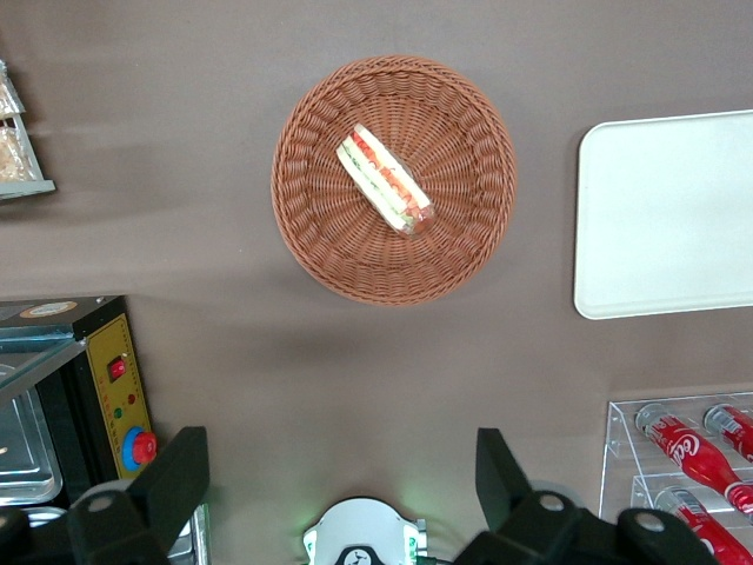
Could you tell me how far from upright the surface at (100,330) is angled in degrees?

2

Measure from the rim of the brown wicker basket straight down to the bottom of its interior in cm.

4.6

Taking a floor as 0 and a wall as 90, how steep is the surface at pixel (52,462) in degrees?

30

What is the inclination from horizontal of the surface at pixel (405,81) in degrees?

62

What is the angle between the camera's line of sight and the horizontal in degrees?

74

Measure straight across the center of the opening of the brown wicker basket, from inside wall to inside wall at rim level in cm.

27.4

